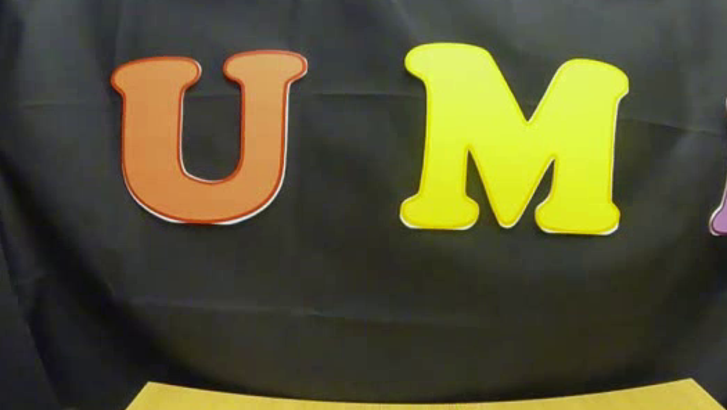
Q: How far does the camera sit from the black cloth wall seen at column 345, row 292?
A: 20.4in
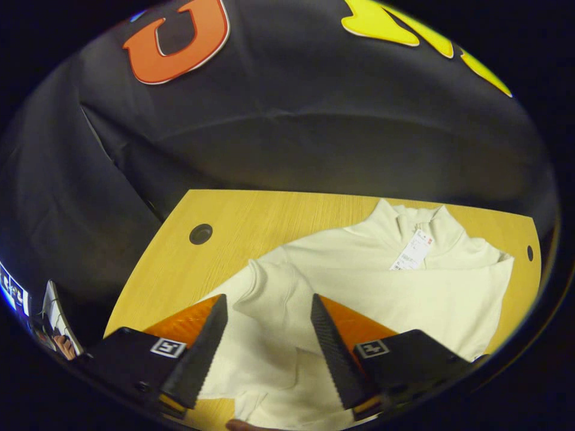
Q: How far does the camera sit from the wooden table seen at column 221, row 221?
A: 15.1in
